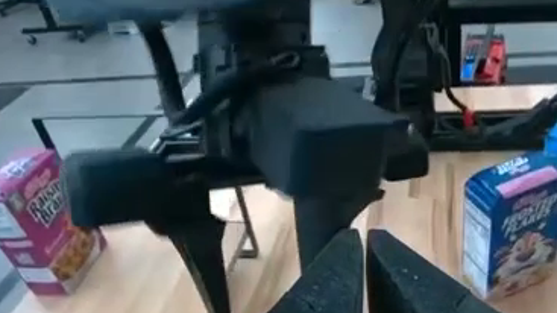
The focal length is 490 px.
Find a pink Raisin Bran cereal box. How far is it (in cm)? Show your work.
Location: (52, 251)
Edges: (3, 165), (80, 280)
Span in pixels = √((80 − 3)² + (280 − 165)²) = 138 px
Physical span ≈ 13.0 cm
Distance from the camera = focal length × physical span / span in pixels = 490 × 13.0 / 138 = 46.2 cm
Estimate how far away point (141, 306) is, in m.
0.442
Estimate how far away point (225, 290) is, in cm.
24.3
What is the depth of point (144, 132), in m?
2.631
